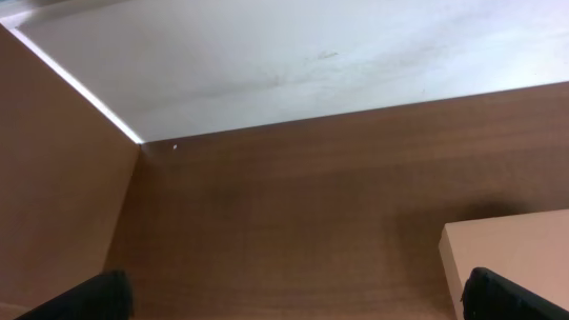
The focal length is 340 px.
Please report the distance between the lens and the spot at pixel column 128, row 194. Around 84.4 cm
Please report the distance between the lens and the spot at pixel column 323, row 43. Around 63.3 cm
Please report the distance between the lens and the spot at pixel column 402, row 164. Around 67.5 cm
Please report the distance between the lens and the spot at pixel column 226, row 259. Around 67.4 cm
